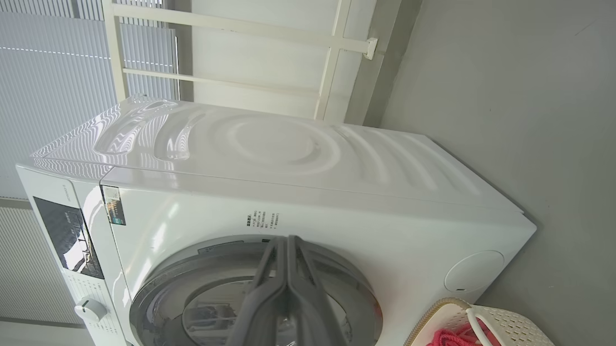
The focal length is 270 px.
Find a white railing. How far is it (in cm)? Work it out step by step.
Pixel: (334, 40)
Edges: (110, 59), (337, 59)
Size in pixels = 337 - 110 = 227 px
Physical size ~ 84.6 cm
Depth = focal length * physical size / size in pixels = 270 * 84.6 / 227 = 100.6 cm
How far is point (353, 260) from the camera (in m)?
0.45
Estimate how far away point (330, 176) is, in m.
0.48
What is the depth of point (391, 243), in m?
0.43
